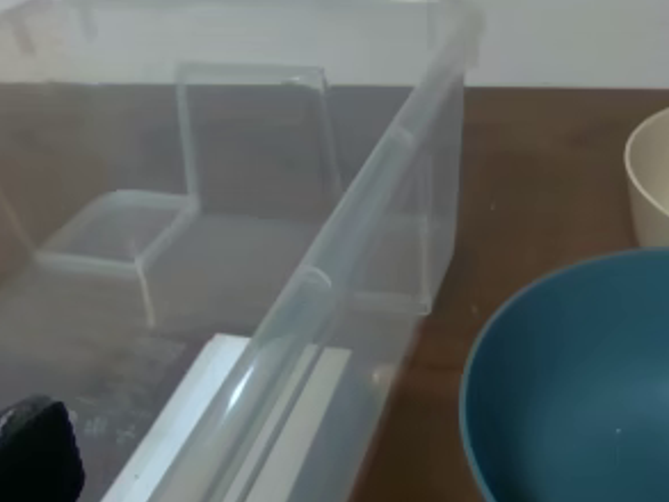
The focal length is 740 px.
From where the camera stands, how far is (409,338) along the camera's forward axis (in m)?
0.351

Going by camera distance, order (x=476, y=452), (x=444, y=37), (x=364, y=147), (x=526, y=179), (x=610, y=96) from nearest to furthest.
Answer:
(x=476, y=452), (x=444, y=37), (x=364, y=147), (x=526, y=179), (x=610, y=96)

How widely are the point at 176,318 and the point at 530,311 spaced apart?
7.48 inches

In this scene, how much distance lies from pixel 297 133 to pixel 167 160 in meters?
0.094

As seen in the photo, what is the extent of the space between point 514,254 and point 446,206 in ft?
0.207

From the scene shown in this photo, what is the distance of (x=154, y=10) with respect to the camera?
410 mm

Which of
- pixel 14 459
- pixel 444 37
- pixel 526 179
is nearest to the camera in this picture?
pixel 14 459

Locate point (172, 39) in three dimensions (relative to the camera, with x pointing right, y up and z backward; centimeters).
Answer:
(-8.9, 11.8, -41.6)

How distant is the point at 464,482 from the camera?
289 millimetres

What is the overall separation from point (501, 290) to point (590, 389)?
92mm

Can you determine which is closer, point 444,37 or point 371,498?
point 371,498

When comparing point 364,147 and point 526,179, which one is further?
point 526,179

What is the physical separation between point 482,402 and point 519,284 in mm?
140

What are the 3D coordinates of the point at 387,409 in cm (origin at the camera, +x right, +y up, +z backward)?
(2.4, -6.8, -32.6)

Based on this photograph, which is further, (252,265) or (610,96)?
(610,96)

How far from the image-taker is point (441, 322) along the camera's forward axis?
1.199 feet

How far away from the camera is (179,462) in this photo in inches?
5.88

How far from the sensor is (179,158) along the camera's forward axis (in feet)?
1.507

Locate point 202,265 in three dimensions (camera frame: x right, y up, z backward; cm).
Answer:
(-7.1, -0.7, -42.3)

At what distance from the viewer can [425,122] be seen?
261 millimetres

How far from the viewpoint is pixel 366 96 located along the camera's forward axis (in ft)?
1.305

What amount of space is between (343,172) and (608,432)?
0.678ft

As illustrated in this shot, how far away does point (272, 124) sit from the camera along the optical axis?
42.1 centimetres
